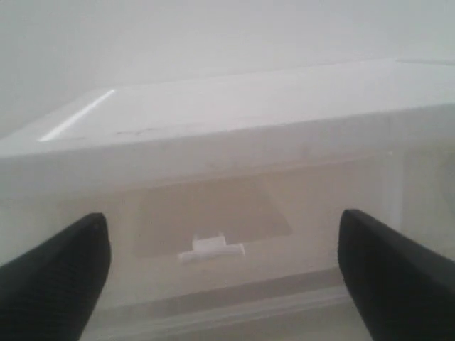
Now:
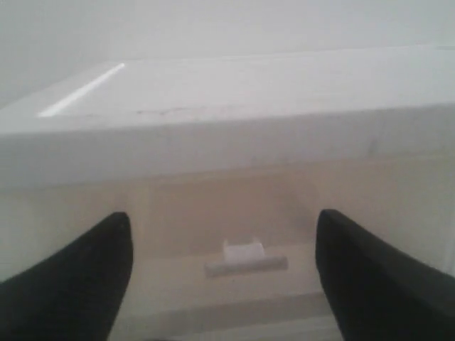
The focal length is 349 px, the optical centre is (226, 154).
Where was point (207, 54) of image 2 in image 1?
[189, 77]
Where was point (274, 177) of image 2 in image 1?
[231, 180]
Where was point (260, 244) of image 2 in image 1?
[223, 237]
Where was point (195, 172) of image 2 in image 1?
[163, 179]
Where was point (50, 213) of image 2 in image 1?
[49, 219]
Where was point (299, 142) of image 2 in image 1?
[244, 150]
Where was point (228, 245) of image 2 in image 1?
[198, 239]
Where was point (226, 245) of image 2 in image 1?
[196, 239]
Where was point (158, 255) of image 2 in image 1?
[141, 251]
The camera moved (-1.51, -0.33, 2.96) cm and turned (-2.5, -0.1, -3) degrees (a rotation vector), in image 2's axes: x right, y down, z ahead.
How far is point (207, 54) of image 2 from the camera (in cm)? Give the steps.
In image 1: (189, 77)
Lens distortion: small
With the camera's turn undone = (189, 77) rotated by (2.5, 0.1, 3) degrees = (194, 59)
Disparity in x = 194 - 207 = -13 px
Pixels from centre = 194 - 226 = -32 px
Depth = (focal length * move right - pixels from centre * move ahead) / disparity = (349 * (-1.51) - (-32) * 2.96) / (-13) = (-526.99 - (-94.72)) / (-13) = -432.27 / (-13) = 33.3 cm
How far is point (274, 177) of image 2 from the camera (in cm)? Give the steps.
In image 1: (231, 180)
Lens distortion: small
With the camera's turn undone = (231, 180) rotated by (2.5, 0.1, 3) degrees = (231, 165)
Disparity in x = 231 - 274 = -43 px
Pixels from centre = 231 - 226 = 5 px
Depth = (focal length * move right - pixels from centre * move ahead) / disparity = (349 * (-1.51) - 5 * 2.96) / (-43) = (-526.99 - 14.8) / (-43) = -541.79 / (-43) = 12.6 cm
